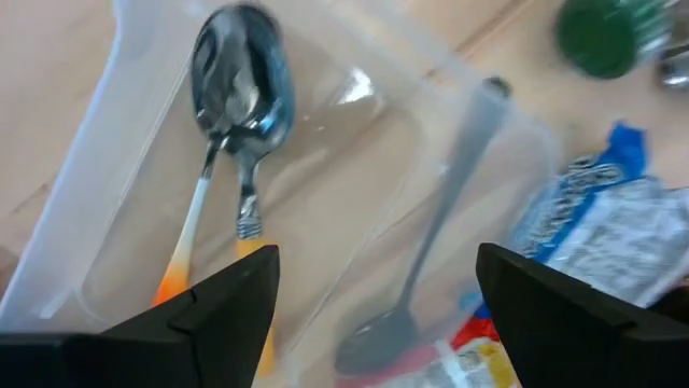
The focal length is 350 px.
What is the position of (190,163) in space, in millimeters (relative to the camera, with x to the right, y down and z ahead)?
(-74, -16, 164)

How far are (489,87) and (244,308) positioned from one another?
164 millimetres

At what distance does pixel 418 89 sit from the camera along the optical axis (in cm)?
17.5

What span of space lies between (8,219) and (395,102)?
18.7 centimetres

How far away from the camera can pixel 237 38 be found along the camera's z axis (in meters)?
0.127

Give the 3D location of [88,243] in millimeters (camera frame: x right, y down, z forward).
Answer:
(-125, 22, 167)

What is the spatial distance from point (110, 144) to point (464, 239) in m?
0.193

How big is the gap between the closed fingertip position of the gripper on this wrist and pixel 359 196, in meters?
0.081

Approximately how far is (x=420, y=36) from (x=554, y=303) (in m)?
0.136

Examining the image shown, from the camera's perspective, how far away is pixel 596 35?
6.15 inches

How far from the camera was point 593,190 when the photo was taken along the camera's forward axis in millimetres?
178

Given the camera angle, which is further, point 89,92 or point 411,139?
point 411,139

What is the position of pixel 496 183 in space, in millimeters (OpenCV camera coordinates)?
(87, -8, 204)

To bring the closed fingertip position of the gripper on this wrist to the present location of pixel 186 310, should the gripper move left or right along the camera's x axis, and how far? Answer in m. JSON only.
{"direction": "left", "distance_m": 0.040}

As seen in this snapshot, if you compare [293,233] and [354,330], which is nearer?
[293,233]

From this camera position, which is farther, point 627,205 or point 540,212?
point 540,212

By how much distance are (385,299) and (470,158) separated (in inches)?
3.86

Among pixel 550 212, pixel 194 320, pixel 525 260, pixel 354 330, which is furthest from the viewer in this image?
pixel 354 330

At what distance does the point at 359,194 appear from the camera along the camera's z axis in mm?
188

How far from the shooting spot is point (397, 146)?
183mm

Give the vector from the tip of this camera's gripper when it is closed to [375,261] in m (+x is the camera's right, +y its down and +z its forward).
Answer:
(0.006, 0.019, 0.096)

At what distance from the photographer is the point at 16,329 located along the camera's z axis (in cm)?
17.4

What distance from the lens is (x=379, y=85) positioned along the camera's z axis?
17.0cm

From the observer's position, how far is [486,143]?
0.633 feet

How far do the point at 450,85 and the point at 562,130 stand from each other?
0.078 m

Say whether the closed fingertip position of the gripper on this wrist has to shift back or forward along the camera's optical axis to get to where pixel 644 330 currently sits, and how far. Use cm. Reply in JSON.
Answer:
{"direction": "back", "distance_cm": 5.2}

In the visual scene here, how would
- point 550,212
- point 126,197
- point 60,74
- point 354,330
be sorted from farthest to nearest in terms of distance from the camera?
point 354,330 > point 550,212 > point 126,197 > point 60,74
